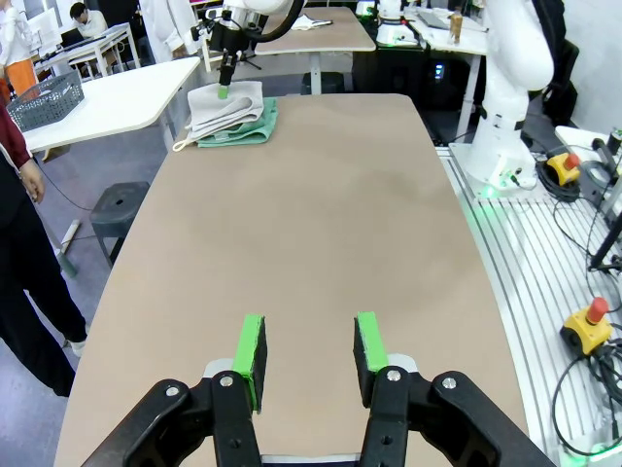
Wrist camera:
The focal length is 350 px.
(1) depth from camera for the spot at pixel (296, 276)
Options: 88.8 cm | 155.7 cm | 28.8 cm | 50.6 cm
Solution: 50.6 cm
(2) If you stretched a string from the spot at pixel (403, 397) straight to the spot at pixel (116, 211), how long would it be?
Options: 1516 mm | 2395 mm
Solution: 1516 mm
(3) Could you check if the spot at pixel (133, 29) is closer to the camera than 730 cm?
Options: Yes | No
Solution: Yes
